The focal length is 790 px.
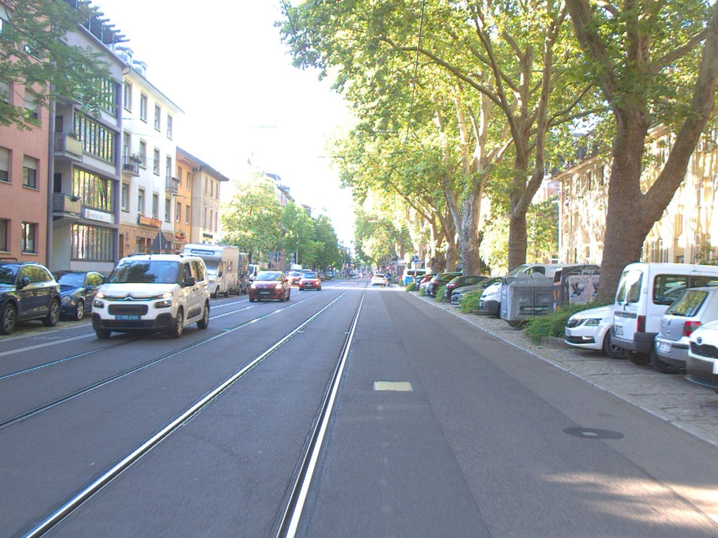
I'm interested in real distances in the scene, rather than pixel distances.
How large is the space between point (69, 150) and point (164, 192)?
21.2 m

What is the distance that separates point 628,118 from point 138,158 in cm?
3988

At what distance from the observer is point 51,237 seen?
1537 inches

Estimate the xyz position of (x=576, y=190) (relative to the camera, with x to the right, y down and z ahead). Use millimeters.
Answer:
(18488, -6373, 66506)

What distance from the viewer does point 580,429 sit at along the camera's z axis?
26.6ft

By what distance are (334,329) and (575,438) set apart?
44.1 feet

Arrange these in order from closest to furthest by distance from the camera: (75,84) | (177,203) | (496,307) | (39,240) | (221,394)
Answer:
(221,394) → (75,84) → (496,307) → (39,240) → (177,203)

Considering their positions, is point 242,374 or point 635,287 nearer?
point 242,374

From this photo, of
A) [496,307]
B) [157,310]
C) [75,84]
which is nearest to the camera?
[157,310]

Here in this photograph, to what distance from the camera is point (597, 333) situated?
599 inches

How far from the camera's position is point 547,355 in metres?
15.6

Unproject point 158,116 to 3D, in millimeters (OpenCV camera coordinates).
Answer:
(-14847, -10782, 59437)

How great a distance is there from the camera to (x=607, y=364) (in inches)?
546

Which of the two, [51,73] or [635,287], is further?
[51,73]

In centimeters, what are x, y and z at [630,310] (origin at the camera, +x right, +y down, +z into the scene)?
(472, 69, 1357)

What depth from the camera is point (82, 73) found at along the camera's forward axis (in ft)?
61.1

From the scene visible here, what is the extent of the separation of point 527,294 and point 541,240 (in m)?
55.5

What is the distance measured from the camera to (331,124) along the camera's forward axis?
59.0m

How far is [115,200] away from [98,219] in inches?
161

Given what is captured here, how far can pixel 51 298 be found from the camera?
21173mm

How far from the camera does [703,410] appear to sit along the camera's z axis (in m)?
9.28

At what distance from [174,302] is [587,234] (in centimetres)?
5078
